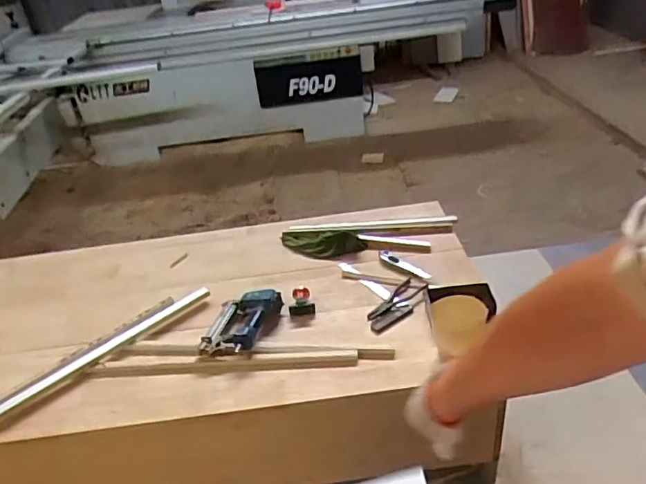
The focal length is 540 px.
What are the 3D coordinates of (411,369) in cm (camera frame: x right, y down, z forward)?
(21.1, 30.5, 128.0)

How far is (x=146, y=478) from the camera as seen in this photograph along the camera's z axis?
53.20 inches

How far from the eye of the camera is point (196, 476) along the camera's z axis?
1.356 metres

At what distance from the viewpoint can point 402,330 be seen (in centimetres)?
141.3

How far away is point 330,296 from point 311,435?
1.343 ft

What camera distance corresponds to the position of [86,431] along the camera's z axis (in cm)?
125.4

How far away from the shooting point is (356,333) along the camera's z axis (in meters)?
1.441

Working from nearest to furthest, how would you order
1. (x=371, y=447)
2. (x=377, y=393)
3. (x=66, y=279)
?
(x=377, y=393), (x=371, y=447), (x=66, y=279)

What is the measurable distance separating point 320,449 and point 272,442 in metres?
0.130

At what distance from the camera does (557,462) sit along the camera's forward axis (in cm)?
155.0

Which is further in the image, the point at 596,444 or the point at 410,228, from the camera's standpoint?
the point at 410,228

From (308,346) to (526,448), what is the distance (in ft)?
2.428

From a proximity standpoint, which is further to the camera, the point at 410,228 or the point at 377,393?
the point at 410,228

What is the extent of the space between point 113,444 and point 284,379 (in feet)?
1.418

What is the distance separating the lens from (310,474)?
1407 millimetres

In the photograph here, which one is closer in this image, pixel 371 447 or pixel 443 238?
pixel 371 447

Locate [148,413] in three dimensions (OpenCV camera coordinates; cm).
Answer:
(-41.6, 40.9, 127.4)

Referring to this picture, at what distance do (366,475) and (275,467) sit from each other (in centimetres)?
25.1

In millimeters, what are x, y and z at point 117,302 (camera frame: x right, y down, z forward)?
(-675, 199, 1763)

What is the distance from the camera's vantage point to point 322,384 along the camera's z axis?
1.283 meters

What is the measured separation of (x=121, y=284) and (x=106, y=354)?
39.3 centimetres

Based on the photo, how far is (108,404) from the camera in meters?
1.310

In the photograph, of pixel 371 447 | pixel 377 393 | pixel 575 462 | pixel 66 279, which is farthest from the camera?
pixel 66 279
